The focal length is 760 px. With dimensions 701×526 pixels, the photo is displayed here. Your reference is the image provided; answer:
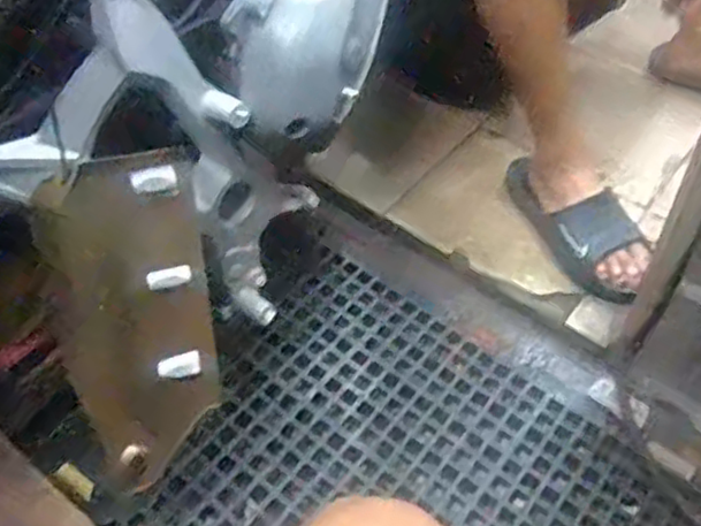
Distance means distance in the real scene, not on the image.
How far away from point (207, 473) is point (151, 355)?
21.0 cm

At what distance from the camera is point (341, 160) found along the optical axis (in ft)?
3.805

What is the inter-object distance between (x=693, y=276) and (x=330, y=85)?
1.390 feet

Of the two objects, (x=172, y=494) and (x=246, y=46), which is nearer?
(x=246, y=46)

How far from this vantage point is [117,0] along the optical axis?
64.3cm

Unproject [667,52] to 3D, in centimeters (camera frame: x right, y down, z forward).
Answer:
(56.9, -37.7, 131.6)

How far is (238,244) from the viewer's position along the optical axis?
2.821ft

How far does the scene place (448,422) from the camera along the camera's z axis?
3.038ft

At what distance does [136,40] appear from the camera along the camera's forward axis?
0.671 metres

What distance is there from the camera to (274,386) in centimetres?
94.9

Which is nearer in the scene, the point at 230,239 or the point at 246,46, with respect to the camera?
the point at 246,46

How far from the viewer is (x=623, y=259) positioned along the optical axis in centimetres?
100.3

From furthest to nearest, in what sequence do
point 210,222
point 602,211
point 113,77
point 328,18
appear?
point 602,211 > point 210,222 > point 328,18 > point 113,77

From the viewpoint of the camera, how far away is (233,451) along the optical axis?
0.902 metres

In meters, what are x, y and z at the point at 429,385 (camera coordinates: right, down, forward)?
(0.099, 0.148, 0.961)

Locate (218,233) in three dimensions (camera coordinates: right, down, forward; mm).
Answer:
(-142, -34, 836)

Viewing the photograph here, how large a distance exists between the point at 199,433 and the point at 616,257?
0.568 m

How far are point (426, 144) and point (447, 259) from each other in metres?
0.219

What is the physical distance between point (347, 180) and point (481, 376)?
0.362 metres

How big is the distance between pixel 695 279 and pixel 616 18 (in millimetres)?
1002

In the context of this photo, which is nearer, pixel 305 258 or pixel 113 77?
pixel 113 77

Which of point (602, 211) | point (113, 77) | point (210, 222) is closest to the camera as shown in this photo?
point (113, 77)

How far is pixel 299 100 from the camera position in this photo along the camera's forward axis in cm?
75.2
